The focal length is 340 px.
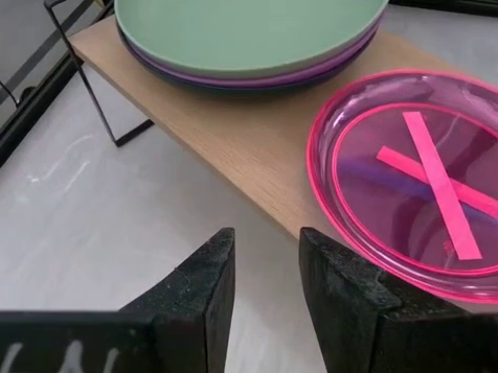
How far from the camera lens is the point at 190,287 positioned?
0.067m

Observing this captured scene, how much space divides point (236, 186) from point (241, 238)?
15.3cm

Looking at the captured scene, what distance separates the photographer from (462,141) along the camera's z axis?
23.0 centimetres

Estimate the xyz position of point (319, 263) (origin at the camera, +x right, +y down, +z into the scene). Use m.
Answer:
(0.018, 0.019, 0.085)

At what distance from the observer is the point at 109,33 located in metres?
0.291

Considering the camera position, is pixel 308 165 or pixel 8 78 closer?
pixel 308 165

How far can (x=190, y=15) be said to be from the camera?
0.278 metres

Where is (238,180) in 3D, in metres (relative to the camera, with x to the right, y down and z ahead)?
(-0.007, -0.004, 0.213)

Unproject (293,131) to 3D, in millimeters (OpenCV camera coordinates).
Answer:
(30, -38, 234)

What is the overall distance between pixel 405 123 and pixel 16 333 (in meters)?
0.251

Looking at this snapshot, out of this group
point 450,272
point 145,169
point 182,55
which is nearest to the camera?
point 450,272

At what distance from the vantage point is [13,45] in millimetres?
1893

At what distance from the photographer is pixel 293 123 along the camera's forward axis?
0.237m

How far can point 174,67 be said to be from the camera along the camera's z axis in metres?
0.213

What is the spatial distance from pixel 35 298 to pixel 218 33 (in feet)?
0.984

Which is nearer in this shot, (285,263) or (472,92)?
(472,92)

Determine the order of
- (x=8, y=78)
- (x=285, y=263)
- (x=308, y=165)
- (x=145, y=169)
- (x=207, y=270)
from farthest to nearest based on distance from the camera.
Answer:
(x=8, y=78) > (x=145, y=169) > (x=285, y=263) > (x=308, y=165) > (x=207, y=270)

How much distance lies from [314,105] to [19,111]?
393 millimetres

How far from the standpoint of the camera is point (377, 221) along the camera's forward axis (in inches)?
7.60

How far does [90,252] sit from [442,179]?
32.3cm

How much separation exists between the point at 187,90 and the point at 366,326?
22.5cm

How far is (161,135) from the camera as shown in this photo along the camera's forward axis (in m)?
0.427

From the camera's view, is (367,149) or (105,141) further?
(105,141)
